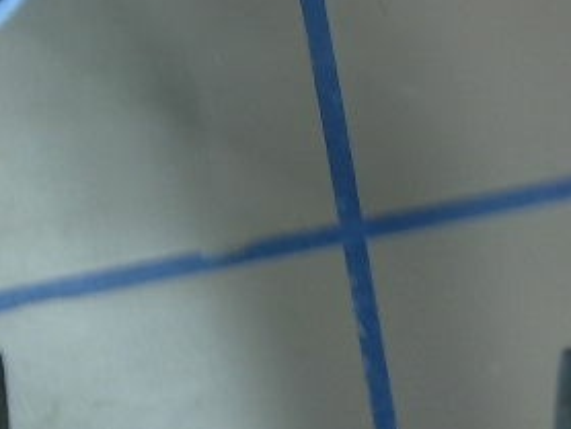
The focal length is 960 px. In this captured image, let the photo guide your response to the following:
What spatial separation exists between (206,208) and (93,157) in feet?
0.17

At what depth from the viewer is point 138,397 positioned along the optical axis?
415 mm

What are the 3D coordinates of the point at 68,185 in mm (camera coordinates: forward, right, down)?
(388, -89, -12)

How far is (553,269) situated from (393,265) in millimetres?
68

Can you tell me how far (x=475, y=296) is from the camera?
417mm

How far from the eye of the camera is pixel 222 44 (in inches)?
14.91

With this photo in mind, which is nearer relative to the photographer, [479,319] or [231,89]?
[231,89]

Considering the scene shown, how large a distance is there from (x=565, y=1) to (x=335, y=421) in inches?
7.90

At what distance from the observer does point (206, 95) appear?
383 millimetres

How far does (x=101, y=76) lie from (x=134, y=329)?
108mm

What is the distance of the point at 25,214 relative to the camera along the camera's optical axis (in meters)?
0.39

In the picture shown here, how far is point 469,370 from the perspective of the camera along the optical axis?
16.77 inches

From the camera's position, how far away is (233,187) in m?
0.40

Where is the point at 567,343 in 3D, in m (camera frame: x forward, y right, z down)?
(0.427, 0.120, 0.055)

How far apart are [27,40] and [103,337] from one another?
129 mm

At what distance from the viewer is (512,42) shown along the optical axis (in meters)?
0.39

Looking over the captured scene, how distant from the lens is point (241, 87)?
0.38m

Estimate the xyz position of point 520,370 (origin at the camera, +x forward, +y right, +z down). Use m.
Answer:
(0.428, 0.100, 0.067)

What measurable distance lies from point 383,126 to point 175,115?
84 mm
